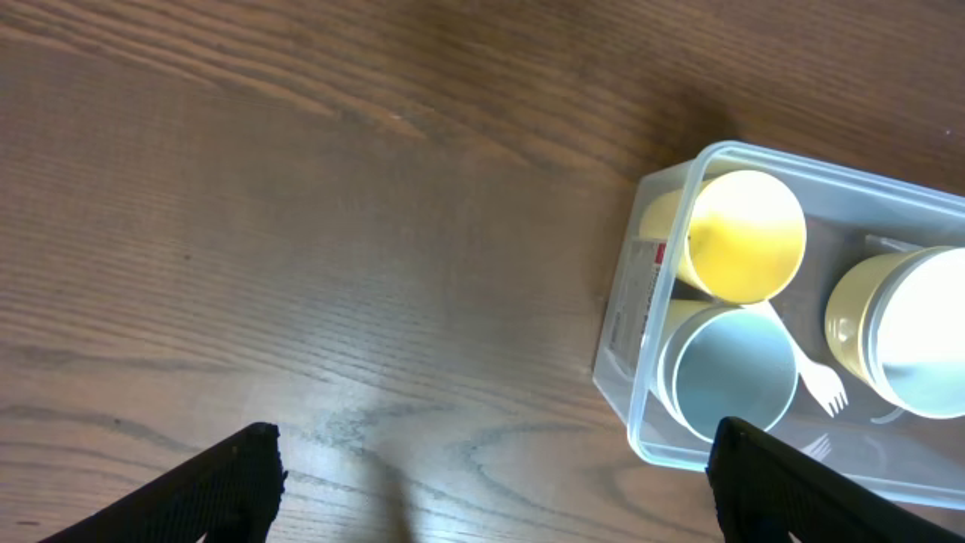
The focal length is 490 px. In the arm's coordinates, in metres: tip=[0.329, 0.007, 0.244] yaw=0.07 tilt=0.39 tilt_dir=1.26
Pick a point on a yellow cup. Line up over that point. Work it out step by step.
Yellow cup: at (745, 242)
Spot straight below the gripper: (429, 284)
Offset right in the picture ≈ 0.201 m
Offset up in the picture ≈ 0.033 m
Picture right, in the arm's axes = (cos(yaw), sin(yaw)) = (cos(0.07), sin(0.07)) = (0.998, 0.070)
Picture up, in the arm's axes = (-sin(yaw), cos(yaw)) = (-0.070, 0.998)
Move = offset right × picture right + offset up × picture up = 0.201 × (0.998, 0.070) + 0.033 × (-0.070, 0.998) = (0.198, 0.047) m
Goal = tip + move = (0.329, 0.007) + (0.198, 0.047) = (0.527, 0.054) m
Distance to move = √(0.198² + 0.047²) = 0.204 m
Lined up before the move (within 0.02 m)? 0.204 ≥ 0.02, so no
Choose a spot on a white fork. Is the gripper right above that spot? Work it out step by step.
White fork: at (822, 382)
Spot straight below the gripper: (429, 284)
Offset right in the picture ≈ 0.320 m
Offset up in the picture ≈ -0.084 m
Picture right, in the arm's axes = (cos(yaw), sin(yaw)) = (cos(0.07), sin(0.07)) = (0.998, 0.070)
Picture up, in the arm's axes = (-sin(yaw), cos(yaw)) = (-0.070, 0.998)
Move = offset right × picture right + offset up × picture up = 0.320 × (0.998, 0.070) + (-0.084) × (-0.070, 0.998) = (0.325, -0.061) m
Goal = tip + move = (0.329, 0.007) + (0.325, -0.061) = (0.654, -0.054) m
Distance to move = √(0.325² + (-0.061)²) = 0.331 m
Lined up (within 0.02 m)? 0.331 ≥ 0.02, so no
